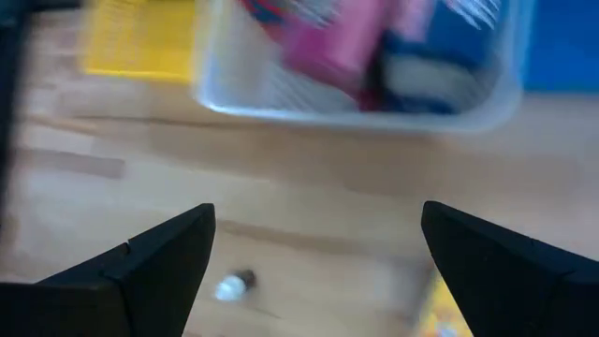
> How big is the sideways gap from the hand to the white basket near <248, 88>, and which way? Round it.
0.06 metres to the left
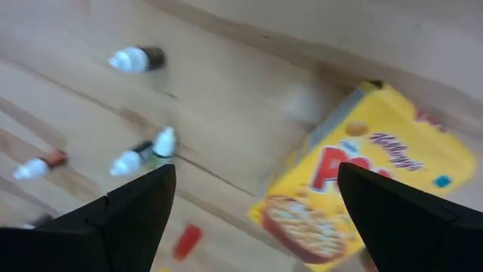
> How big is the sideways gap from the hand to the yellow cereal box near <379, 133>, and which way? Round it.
0.07 metres to the right
